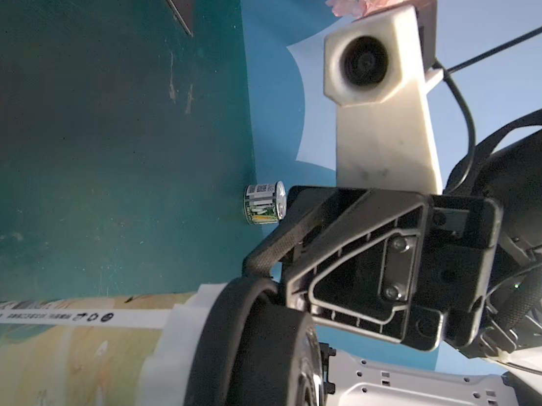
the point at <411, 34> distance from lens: 151 millimetres.
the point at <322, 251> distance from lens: 147 millimetres.
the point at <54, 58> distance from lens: 204 millimetres.
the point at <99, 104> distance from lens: 243 millimetres.
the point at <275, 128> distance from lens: 628 millimetres.
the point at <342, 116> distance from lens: 173 millimetres.
